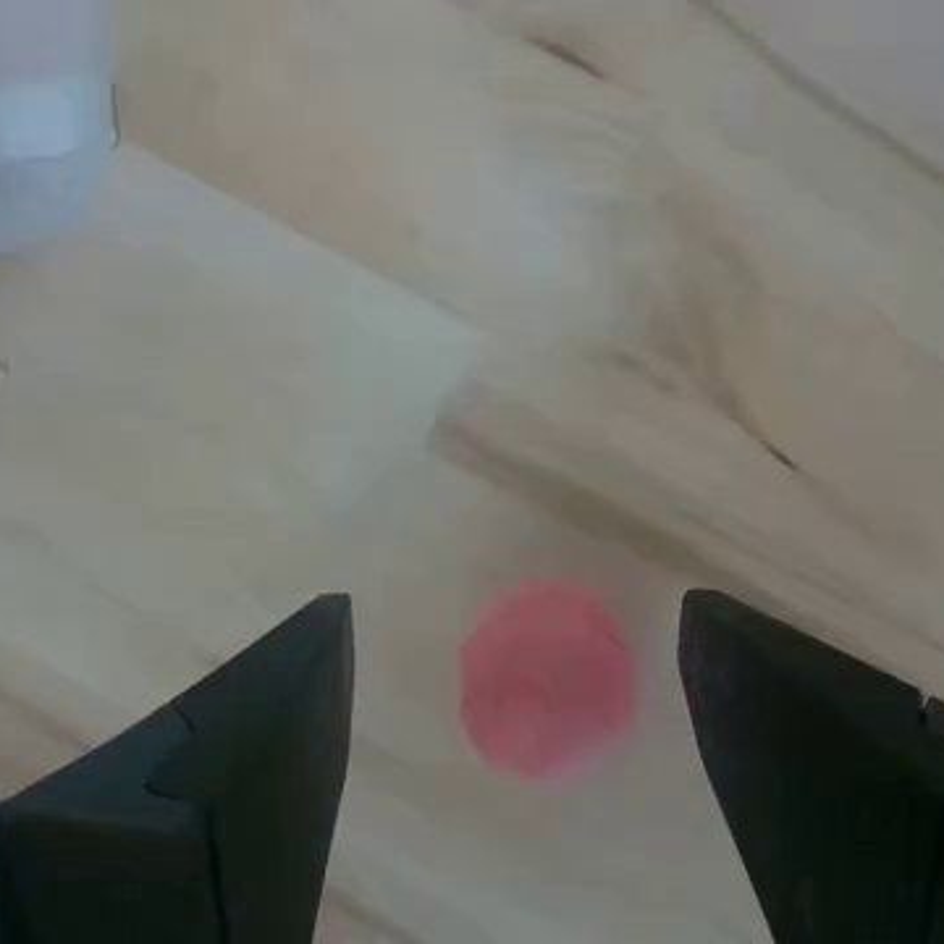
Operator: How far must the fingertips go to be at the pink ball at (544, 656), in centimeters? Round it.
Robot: The pink ball at (544, 656) is 4 cm away.
